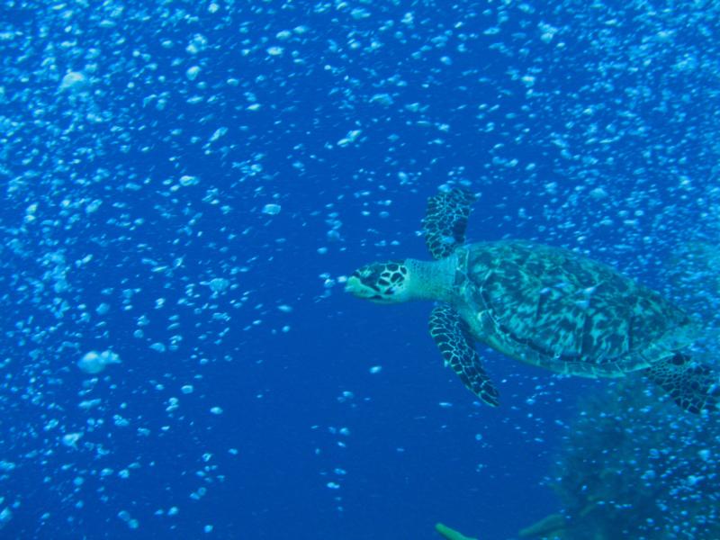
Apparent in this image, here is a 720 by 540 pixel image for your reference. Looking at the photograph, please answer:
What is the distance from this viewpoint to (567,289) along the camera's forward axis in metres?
4.49

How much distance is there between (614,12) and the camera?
15.6 m

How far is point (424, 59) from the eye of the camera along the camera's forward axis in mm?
16516

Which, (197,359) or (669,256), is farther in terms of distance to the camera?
(197,359)

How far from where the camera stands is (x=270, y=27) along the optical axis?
17.7 meters

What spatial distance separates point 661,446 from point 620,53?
1406 centimetres

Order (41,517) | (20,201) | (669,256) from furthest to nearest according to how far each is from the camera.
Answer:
1. (20,201)
2. (41,517)
3. (669,256)

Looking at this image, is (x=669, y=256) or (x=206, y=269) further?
(x=206, y=269)

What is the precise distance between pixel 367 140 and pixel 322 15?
6.90m

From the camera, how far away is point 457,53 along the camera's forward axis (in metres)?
17.3

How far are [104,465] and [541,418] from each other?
34.2 ft

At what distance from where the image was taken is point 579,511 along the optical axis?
6.38 meters

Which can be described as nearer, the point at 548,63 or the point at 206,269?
the point at 206,269

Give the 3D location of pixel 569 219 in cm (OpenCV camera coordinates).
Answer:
(475, -115, 1198)

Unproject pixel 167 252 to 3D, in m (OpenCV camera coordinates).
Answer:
(-4.92, -0.45, 13.50)

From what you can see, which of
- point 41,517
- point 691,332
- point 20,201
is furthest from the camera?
point 20,201

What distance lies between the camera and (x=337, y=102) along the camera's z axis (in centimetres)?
1434

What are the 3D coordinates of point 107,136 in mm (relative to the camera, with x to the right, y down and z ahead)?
(-7650, -4050, 15992)

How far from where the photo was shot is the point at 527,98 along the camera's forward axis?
15531 millimetres

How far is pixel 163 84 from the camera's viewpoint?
55.5 ft

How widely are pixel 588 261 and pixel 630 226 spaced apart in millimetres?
7657

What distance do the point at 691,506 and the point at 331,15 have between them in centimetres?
1742

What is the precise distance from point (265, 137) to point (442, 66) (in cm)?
603
